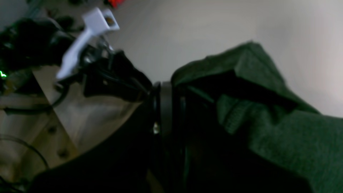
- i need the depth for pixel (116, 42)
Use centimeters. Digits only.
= 33.9
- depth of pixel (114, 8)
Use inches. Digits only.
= 15.2
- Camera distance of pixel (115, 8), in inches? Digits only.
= 15.2
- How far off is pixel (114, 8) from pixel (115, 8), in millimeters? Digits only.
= 5
